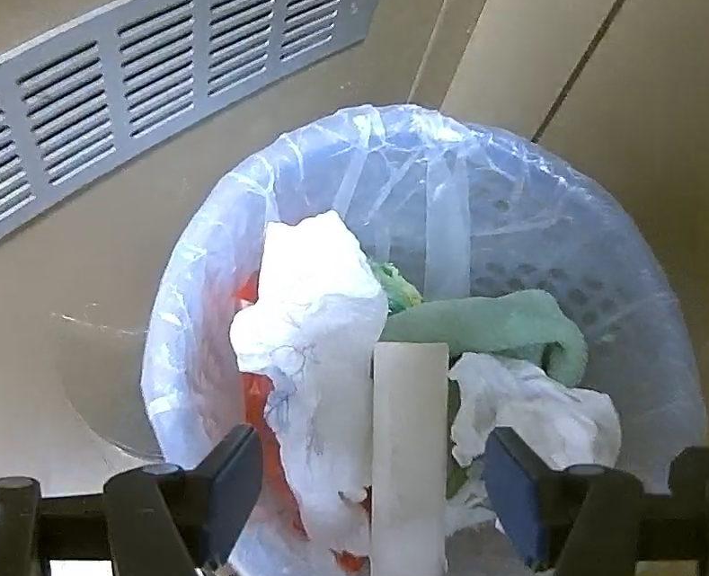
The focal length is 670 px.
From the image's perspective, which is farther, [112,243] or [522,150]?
[522,150]

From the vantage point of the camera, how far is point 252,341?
0.889 ft

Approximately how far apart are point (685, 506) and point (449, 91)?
39.1 centimetres

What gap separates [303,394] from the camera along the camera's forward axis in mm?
259

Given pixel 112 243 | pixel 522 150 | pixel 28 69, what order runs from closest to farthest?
pixel 28 69
pixel 112 243
pixel 522 150

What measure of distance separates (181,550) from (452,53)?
37.7 cm

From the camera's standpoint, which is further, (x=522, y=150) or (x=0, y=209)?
(x=522, y=150)

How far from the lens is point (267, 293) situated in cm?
27.9

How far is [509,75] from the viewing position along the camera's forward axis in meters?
0.392

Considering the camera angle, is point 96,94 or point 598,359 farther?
point 598,359

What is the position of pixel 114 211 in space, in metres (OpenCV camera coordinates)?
(-0.105, -0.033, 0.276)

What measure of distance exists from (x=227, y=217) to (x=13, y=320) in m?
0.110

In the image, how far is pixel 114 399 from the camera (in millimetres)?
416

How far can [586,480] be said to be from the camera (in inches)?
3.91

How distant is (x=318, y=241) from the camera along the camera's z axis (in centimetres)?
28.5

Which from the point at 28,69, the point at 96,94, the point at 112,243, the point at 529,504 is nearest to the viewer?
the point at 529,504

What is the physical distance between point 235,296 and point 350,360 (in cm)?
6.5

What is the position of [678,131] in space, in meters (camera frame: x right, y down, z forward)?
(0.172, -0.083, 0.317)

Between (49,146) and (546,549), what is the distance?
7.92 inches

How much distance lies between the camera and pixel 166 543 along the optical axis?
0.265 feet

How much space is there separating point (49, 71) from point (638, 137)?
11.73 inches

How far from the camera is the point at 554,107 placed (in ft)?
1.245

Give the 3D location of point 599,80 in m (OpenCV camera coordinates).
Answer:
(0.136, -0.116, 0.341)
